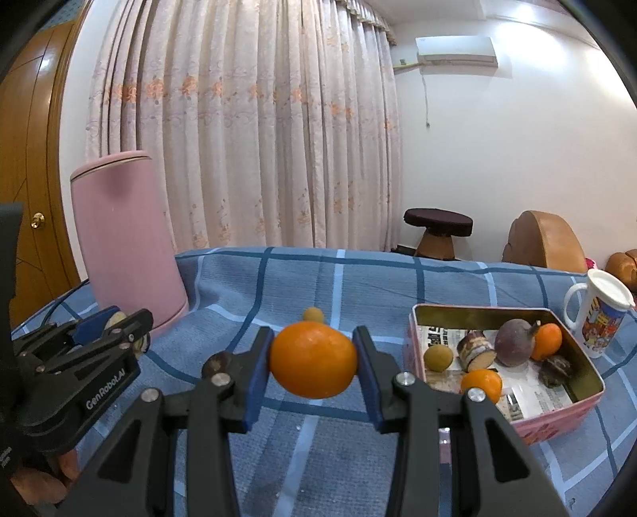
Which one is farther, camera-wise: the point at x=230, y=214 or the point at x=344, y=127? The point at x=344, y=127.
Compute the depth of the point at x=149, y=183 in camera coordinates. 23 centimetres.
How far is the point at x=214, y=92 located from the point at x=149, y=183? 95 centimetres.
